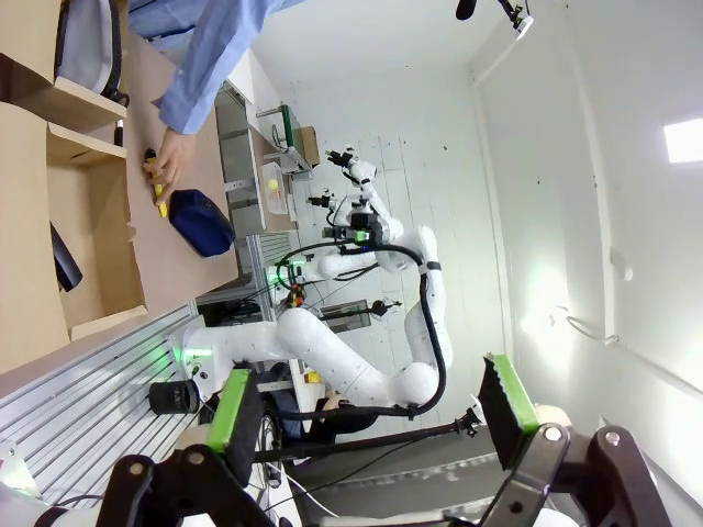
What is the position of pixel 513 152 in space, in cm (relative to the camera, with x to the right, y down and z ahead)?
(136.1, -98.9, 306.3)

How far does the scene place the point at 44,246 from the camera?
0.320 meters

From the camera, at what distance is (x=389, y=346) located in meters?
3.655

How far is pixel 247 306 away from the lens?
7.659ft

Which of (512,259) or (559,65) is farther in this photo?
(512,259)

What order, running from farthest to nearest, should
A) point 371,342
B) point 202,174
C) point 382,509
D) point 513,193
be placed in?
point 371,342, point 513,193, point 382,509, point 202,174

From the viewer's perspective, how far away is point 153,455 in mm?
760

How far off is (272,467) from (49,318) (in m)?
1.128

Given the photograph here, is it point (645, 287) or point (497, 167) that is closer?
point (645, 287)

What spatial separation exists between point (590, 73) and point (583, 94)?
15.2cm

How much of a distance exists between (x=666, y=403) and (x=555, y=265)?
1388mm

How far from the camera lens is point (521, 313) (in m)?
3.421

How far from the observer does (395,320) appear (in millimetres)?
3638

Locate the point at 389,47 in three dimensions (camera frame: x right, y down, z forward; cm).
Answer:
(32.1, -188.6, 301.6)

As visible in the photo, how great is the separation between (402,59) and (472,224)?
1.675 metres

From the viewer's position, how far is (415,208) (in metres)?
3.622

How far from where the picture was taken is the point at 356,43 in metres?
2.876

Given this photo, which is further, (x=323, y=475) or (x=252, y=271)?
(x=323, y=475)

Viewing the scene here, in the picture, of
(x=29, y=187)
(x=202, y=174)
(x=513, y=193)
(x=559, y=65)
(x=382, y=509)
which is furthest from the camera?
(x=513, y=193)

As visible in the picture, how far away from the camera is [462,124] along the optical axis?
355.5 cm

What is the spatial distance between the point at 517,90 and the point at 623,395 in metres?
2.361

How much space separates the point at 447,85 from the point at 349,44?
3.746 ft

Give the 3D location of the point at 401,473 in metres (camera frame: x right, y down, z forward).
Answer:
(0.429, 1.759, 3.108)
